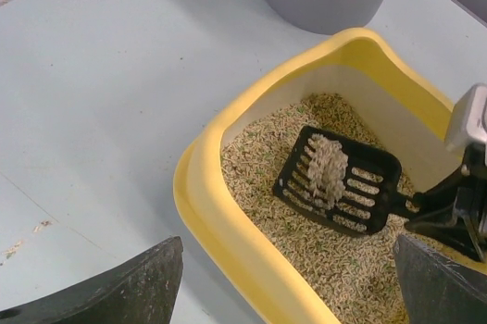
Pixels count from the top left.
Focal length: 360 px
If a tool must reach the scoop at column 336, row 180 from the side not facing the litter at column 262, row 160, is that right or left, from the camera's view? Answer: right
To touch the litter at column 262, row 160 and then the scoop at column 336, row 180, should the gripper travel to the left or right? Answer: right
